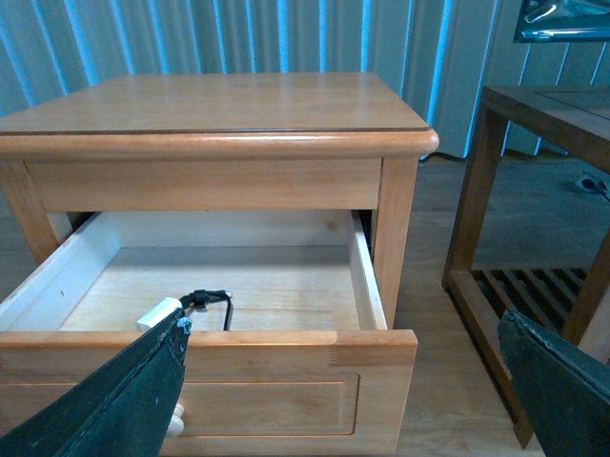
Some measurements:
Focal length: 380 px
**how far left-right is the round knob at (176,432) relative to the hand
(Unit: metres) Number only. Positive means right.**
-0.105

**Please estimate how far the drawer at (306,376) lies ahead of the gripper tips along its pointing axis. (Unit: metres) Number only.**
0.112

**Distance of the round knob at (176,432) from the lens? (Unit: metres) Number only.**
0.283

